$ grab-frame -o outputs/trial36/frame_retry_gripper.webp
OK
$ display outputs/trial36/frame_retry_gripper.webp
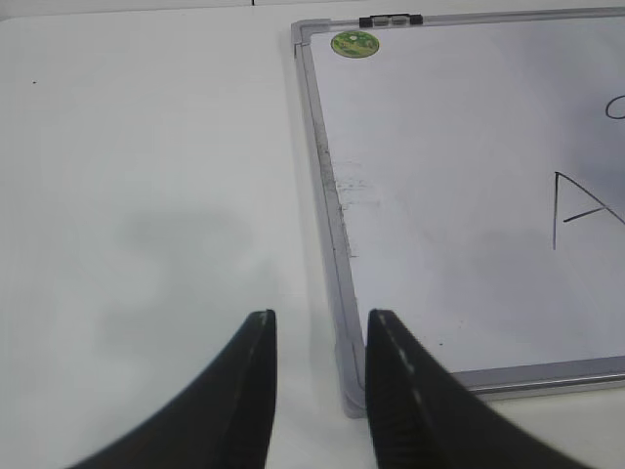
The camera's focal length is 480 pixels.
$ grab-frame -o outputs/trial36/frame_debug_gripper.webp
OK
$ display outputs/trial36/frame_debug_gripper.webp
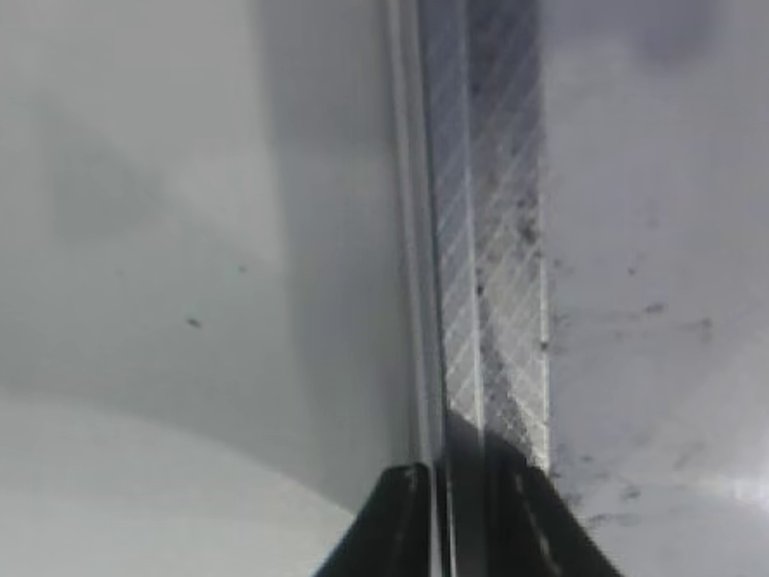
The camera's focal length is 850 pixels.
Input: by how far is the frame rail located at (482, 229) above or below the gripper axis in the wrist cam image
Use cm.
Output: You need 5 centimetres up.
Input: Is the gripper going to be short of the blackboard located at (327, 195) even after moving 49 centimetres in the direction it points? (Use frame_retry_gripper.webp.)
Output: no
